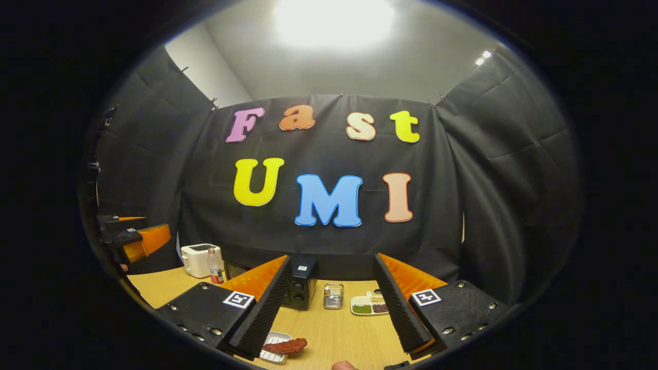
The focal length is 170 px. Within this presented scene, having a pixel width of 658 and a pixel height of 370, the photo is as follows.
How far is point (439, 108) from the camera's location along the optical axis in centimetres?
86.0

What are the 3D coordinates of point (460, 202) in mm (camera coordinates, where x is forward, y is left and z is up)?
(705, -720, -87)

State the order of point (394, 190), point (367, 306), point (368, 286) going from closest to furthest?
point (367, 306)
point (368, 286)
point (394, 190)

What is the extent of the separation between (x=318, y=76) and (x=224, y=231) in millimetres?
2210

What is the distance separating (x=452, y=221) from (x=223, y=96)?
2.719 metres

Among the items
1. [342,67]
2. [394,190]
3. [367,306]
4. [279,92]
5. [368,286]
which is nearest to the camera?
[367,306]

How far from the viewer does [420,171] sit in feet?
2.648

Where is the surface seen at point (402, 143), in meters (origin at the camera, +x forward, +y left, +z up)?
(0.856, -0.413, 0.299)

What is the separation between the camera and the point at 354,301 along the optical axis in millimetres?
482

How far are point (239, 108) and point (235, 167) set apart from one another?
1.947ft

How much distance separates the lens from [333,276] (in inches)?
27.96

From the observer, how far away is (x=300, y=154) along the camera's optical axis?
0.867m

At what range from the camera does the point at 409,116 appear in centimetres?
90.7

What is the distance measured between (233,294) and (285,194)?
774mm

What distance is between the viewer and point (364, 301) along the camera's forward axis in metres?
0.469

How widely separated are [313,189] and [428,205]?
615 mm

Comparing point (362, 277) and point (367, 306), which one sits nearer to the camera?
point (367, 306)

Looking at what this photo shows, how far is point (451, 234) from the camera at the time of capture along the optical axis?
26.95 inches

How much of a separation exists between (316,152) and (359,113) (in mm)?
407

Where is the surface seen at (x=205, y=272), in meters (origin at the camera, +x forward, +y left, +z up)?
(0.470, 0.545, -0.414)

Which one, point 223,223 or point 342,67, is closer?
point 223,223

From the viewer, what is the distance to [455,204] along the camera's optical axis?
0.714m

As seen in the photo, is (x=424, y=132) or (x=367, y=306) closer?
(x=367, y=306)
